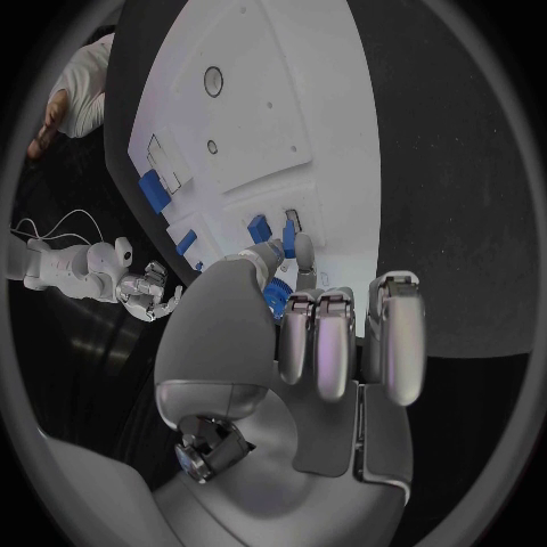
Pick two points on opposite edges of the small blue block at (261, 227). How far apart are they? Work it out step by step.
Real size ≈ 2.1 cm
Edges: (249, 233), (268, 225)
Size in the image = √((268 - 249)² + (233 - 225)²) = 21 px
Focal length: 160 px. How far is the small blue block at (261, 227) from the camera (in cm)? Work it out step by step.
Distance from the camera = focal length · real size / size in the image = 160 · 2.1 / 21 = 16.0 cm
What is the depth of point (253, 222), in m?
0.149
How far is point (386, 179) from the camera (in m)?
0.089
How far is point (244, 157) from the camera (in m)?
0.118
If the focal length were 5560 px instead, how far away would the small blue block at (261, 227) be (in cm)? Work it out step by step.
Distance from the camera = focal length · real size / size in the image = 5560 · 2.1 / 21 = 556.0 cm
